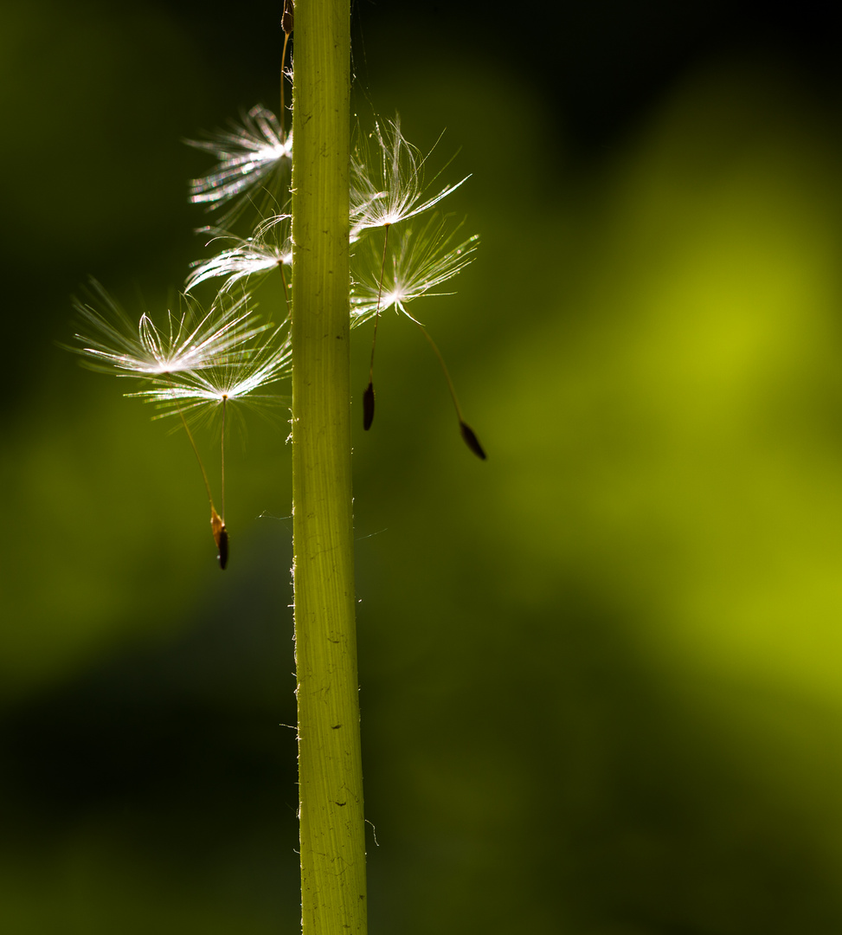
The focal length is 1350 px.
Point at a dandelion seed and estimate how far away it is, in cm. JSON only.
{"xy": [217, 401], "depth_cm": 10.4}
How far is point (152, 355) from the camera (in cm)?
10.3
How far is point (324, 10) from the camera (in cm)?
8.1
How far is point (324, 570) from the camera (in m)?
0.08
